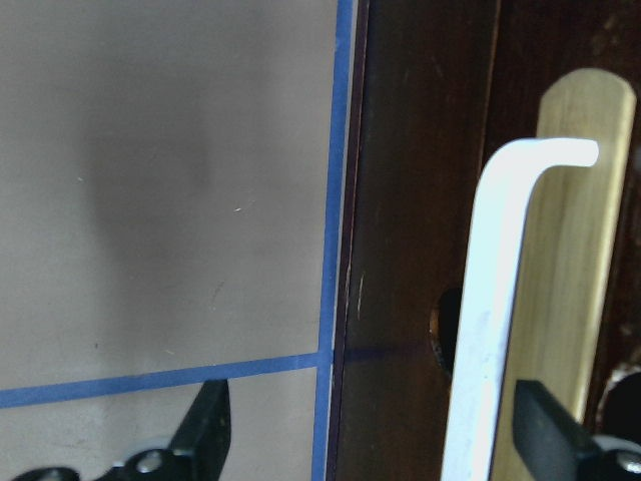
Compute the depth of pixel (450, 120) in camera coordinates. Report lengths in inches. 8 inches.
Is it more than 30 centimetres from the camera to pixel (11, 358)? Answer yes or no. No.
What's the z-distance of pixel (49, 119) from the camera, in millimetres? 225 millimetres.
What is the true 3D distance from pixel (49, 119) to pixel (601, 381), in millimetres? 253 millimetres.
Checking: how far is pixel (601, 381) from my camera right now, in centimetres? 14 centimetres.
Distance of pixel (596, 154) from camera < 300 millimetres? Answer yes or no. Yes.
